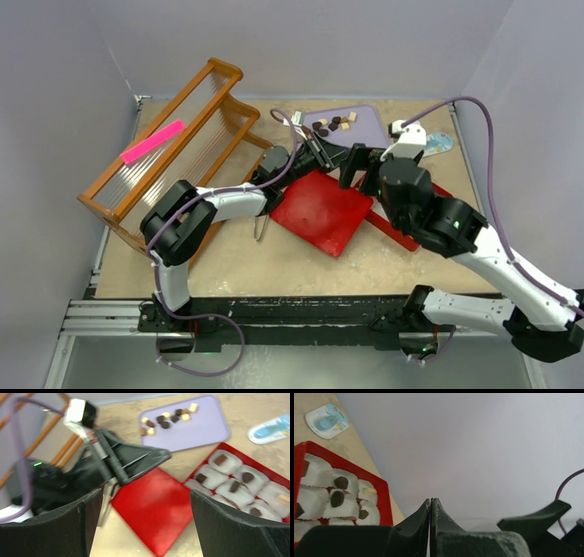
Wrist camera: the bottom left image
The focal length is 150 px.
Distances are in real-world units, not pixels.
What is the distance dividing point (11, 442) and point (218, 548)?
2.927 ft

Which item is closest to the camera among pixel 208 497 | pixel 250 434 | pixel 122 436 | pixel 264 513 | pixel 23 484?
pixel 208 497

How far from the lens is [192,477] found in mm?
463

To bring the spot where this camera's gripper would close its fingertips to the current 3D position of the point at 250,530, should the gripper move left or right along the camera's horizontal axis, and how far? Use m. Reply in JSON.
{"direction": "right", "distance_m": 0.045}

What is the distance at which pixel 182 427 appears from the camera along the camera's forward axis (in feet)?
1.817

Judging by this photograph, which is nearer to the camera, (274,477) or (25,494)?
(25,494)

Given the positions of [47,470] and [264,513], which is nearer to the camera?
[47,470]

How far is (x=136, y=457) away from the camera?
0.793 ft

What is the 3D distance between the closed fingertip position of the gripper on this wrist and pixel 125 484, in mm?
90

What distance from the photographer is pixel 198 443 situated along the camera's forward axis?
1.691ft

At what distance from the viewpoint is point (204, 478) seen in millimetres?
455

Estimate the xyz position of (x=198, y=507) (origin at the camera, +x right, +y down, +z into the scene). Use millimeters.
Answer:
(43, 26, 126)

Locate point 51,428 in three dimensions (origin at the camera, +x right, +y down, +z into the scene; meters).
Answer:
(-0.329, -0.168, 0.501)

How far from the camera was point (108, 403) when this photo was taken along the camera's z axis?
2.309 feet

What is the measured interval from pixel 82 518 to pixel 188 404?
60.8 cm

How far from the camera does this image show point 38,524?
2.53 inches

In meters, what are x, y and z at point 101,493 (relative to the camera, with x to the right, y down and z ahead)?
(-0.045, 0.016, 0.147)

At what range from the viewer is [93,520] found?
0.405 ft

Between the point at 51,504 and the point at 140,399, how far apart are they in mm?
587

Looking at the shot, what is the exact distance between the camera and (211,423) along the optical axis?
0.529 metres

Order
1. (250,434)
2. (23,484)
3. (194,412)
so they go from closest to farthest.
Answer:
(23,484)
(250,434)
(194,412)

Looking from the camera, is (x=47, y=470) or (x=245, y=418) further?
(x=245, y=418)

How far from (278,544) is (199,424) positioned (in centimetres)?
55.2

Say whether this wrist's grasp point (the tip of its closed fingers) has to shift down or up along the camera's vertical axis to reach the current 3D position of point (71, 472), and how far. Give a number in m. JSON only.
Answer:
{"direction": "up", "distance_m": 0.023}

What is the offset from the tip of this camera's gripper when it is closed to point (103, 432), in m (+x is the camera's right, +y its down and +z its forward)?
(-0.070, -0.089, 0.090)

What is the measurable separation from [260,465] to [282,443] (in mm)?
145

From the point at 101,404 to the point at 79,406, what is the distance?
21.33 inches
